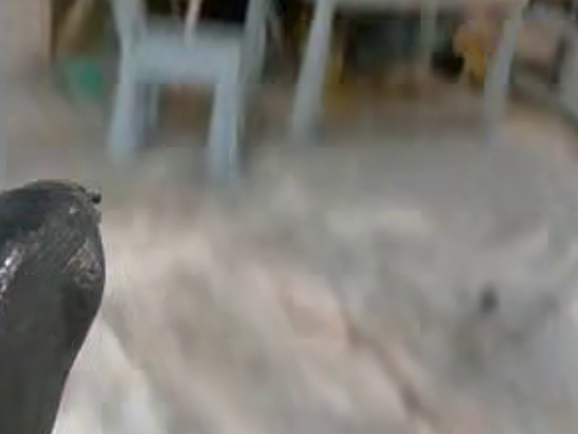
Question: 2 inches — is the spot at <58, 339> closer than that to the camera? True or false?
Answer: false

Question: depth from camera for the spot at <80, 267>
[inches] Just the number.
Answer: 3.5

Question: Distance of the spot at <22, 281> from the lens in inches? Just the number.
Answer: 2.9

